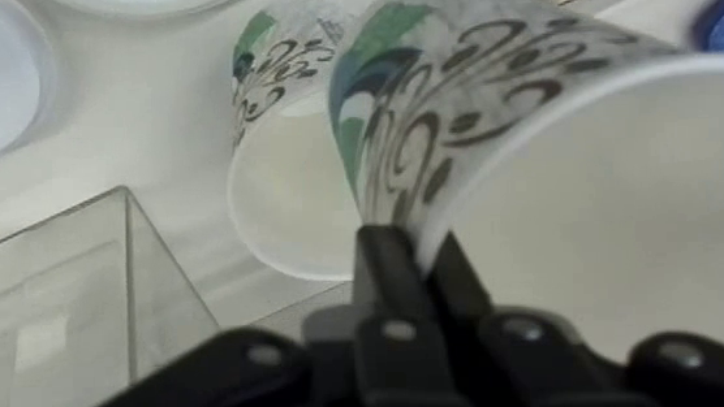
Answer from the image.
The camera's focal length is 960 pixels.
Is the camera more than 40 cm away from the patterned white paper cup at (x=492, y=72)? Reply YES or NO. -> NO.
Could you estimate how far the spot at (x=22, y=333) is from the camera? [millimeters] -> 430 mm.
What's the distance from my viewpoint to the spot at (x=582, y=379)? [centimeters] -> 12.0 cm.
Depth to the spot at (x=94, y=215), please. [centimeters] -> 45.7 cm.
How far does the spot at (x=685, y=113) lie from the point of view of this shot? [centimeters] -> 20.1 cm.
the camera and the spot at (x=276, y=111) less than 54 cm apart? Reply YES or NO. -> YES.
